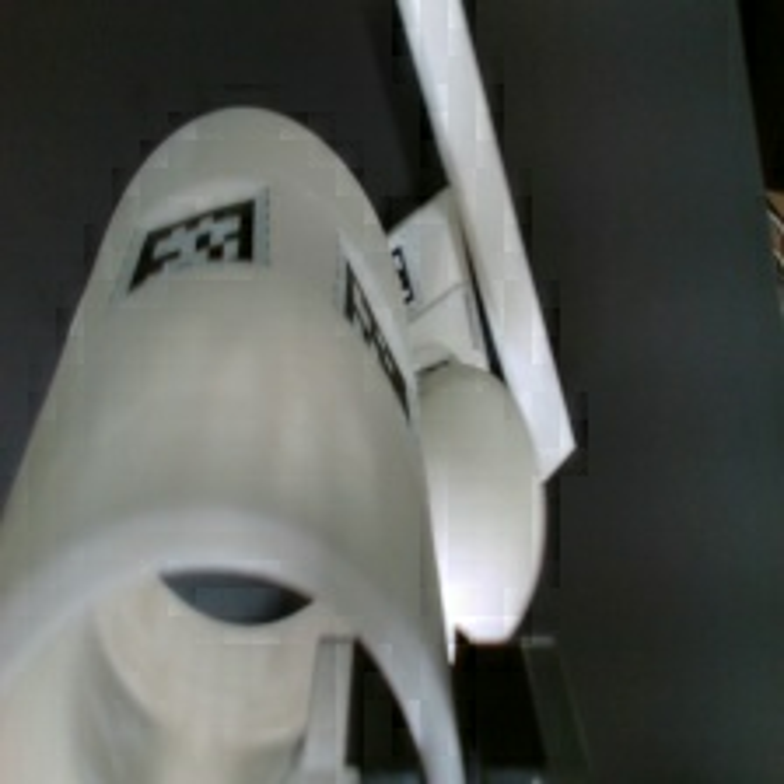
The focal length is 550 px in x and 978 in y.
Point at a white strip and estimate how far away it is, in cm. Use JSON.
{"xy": [439, 40], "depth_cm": 26.4}
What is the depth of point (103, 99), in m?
0.274
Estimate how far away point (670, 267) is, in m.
0.334
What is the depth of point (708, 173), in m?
0.328
